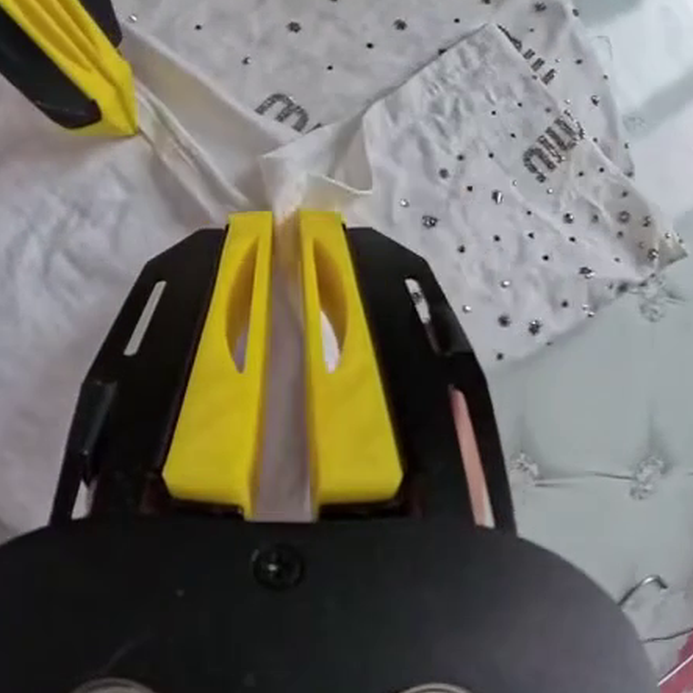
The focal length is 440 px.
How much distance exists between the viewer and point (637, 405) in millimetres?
254

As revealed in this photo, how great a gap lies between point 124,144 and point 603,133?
0.270m

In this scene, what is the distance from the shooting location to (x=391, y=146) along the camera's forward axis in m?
0.196

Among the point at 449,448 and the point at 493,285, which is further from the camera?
the point at 493,285

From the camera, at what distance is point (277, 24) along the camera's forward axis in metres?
0.178

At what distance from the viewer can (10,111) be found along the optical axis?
0.151 metres

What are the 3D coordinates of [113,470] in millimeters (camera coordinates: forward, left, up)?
(63, 35, -21)

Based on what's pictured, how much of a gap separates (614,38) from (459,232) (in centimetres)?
20.7

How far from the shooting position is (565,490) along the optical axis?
24.7 cm

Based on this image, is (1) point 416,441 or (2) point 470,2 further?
(2) point 470,2

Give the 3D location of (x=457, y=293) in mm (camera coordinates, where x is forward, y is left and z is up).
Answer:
(211, -54, 24)

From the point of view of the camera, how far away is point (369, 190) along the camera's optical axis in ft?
0.630

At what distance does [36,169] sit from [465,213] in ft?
0.693

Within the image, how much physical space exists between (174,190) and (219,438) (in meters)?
0.148

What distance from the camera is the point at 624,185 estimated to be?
0.223 metres

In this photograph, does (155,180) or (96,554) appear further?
(155,180)

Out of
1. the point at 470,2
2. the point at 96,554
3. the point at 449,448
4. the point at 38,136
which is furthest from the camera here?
the point at 470,2

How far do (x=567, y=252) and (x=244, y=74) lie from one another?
0.631 ft

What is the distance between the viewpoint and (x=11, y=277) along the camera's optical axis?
0.164 meters

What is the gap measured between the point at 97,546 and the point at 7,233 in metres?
0.184

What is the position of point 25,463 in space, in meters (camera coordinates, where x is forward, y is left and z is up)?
(0.175, 0.148, -0.066)

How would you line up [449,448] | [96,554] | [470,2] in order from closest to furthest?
[96,554] < [449,448] < [470,2]

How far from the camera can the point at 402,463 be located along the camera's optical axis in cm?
7.2
